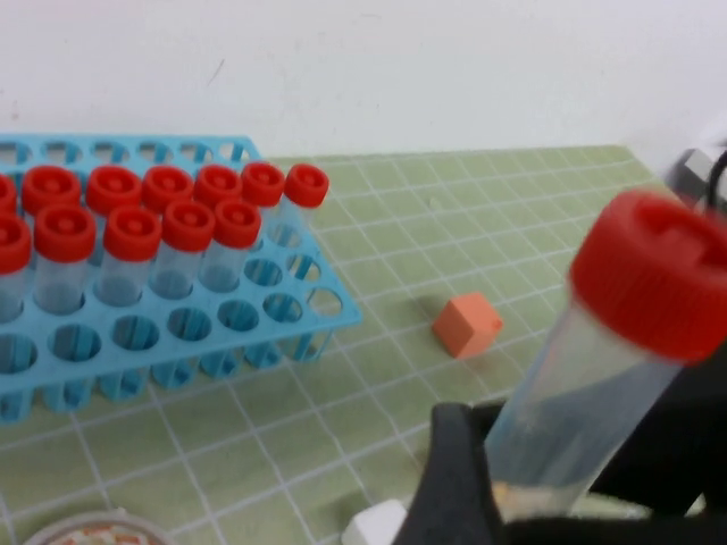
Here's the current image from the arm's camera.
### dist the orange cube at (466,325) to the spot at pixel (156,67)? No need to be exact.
28 cm

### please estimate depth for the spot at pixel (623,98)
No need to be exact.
83 cm

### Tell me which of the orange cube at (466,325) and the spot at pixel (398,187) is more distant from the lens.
The spot at pixel (398,187)

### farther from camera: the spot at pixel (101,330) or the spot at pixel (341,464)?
The spot at pixel (341,464)

